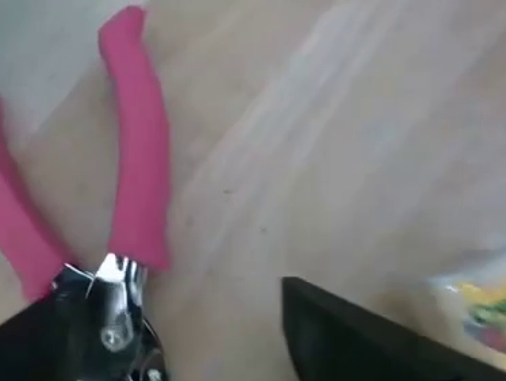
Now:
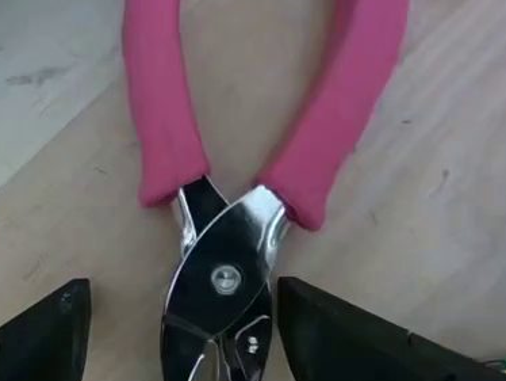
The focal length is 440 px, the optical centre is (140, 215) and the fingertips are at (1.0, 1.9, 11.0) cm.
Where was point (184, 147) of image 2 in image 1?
[39, 251]
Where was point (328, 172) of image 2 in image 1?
[156, 232]
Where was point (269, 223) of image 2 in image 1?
[127, 279]
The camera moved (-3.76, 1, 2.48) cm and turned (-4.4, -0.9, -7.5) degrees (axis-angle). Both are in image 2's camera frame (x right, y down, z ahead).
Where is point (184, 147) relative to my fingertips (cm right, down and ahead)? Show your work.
Match in image 1: (39, 251)
Lens distortion: small
Corrected for the turn = (39, 251) rotated by (4.4, 0.9, 7.5) degrees = (45, 204)
Disparity in x = 45 - 184 = -139 px
Pixels from centre = 45 - 140 = -95 px
Depth = (focal length * move right - pixels from centre * move ahead) / disparity = (440 * (-3.76) - (-95) * 2.48) / (-139) = (-1654.4 - (-235.6)) / (-139) = -1418.8 / (-139) = 10.2 cm
Right of the camera = (x - centre x) * depth / focal length = (184 - 140) * 10.2 / 440 = 1.0 cm
Down from the camera = (y - centre y) * depth / focal length = (147 - 215) * 10.2 / 440 = -1.6 cm
From the fingertips = (right, down, depth) - fingertips = (1.0, -1.6, 10.2) - (1.0, 1.9, 11.0) = (0.0, -3.5, -0.8) cm
Would closing now pinch that exact spot? no
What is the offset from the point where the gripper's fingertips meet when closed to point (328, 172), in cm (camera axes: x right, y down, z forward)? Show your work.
Match in image 1: (156, 232)
Lens distortion: small
Corrected for the turn = (156, 232) rotated by (4.4, 0.9, 7.5) degrees = (163, 201)
Disparity in x = 163 - 328 = -165 px
Pixels from centre = 163 - 140 = 23 px
Depth = (focal length * move right - pixels from centre * move ahead) / disparity = (440 * (-3.76) - 23 * 2.48) / (-165) = (-1654.4 - 57.04) / (-165) = -1711.44 / (-165) = 10.4 cm
Right of the camera = (x - centre x) * depth / focal length = (328 - 140) * 10.4 / 440 = 4.4 cm
Down from the camera = (y - centre y) * depth / focal length = (172 - 215) * 10.4 / 440 = -1.0 cm
From the fingertips = (right, down, depth) - fingertips = (4.4, -1.0, 10.4) - (1.0, 1.9, 11.0) = (3.4, -2.9, -0.6) cm
Would closing now pinch that exact spot? no
